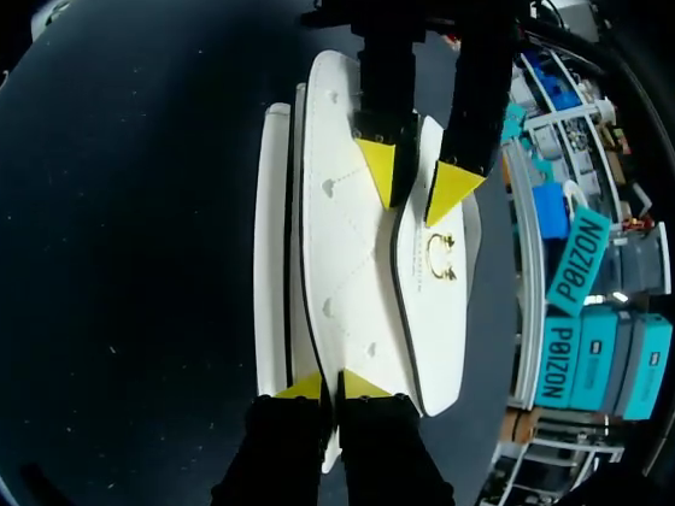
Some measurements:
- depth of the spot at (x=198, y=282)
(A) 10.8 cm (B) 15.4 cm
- (A)
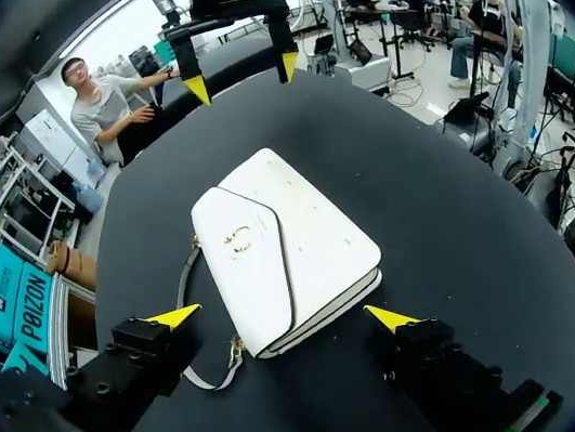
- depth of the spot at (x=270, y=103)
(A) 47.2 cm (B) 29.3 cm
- (A)
